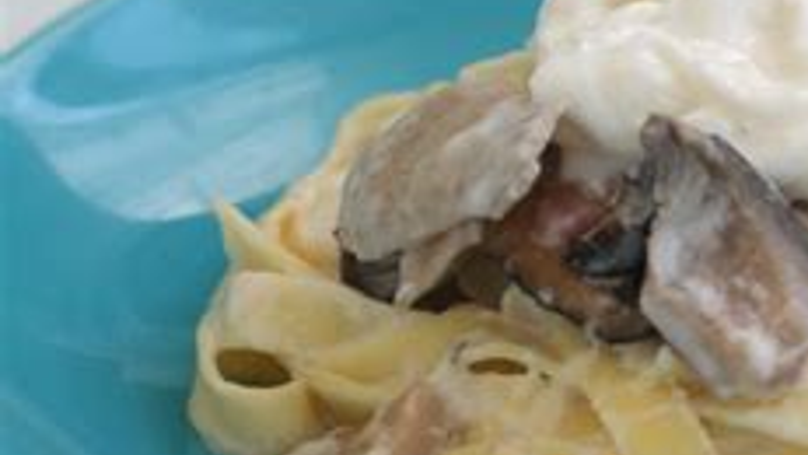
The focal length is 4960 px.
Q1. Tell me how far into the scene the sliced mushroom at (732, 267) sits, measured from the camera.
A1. Approx. 67.4 cm.

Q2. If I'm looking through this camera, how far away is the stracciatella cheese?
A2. Approx. 70.0 cm.

